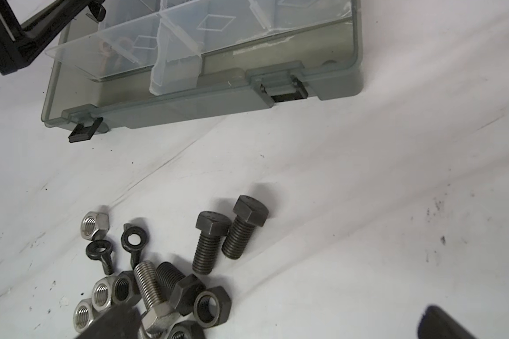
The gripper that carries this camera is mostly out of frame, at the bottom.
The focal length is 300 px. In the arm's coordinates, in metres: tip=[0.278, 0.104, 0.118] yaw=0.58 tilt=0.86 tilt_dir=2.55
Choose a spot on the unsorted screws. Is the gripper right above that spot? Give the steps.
Unsorted screws: pixel (209, 241)
Spot straight below the gripper: (338, 287)
Gap right in the image ≈ -0.088 m
Gap up in the image ≈ 0.028 m
Image right, in the arm's axes = (cos(yaw), sin(yaw)) = (cos(0.58), sin(0.58)) = (0.836, 0.548)
Image up, in the arm's axes = (-sin(yaw), cos(yaw)) = (-0.548, 0.836)
Move = gap right × image right + gap up × image up = -0.088 × (0.836, 0.548) + 0.028 × (-0.548, 0.836) = (-0.089, -0.025) m
Target = tip + move = (0.278, 0.104) + (-0.089, -0.025) = (0.189, 0.079) m
Distance to move = √((-0.089)² + (-0.025)²) = 0.092 m
Lined up (within 0.02 m)? 0.092 ≥ 0.02, so no
